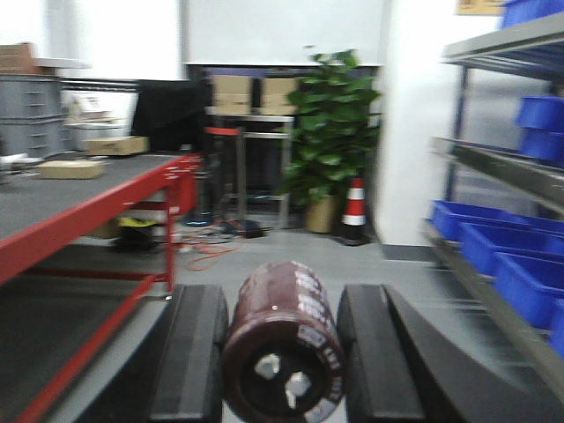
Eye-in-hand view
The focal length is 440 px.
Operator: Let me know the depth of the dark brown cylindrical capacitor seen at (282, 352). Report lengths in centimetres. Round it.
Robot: 10 cm
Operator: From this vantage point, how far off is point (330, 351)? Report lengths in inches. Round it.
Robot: 4 in
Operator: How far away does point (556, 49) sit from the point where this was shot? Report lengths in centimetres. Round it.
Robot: 149 cm
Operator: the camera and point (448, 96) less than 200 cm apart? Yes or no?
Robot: no
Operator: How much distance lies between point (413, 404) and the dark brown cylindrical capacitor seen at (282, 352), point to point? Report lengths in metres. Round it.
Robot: 0.03 m
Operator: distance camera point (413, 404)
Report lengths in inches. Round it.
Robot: 3 in
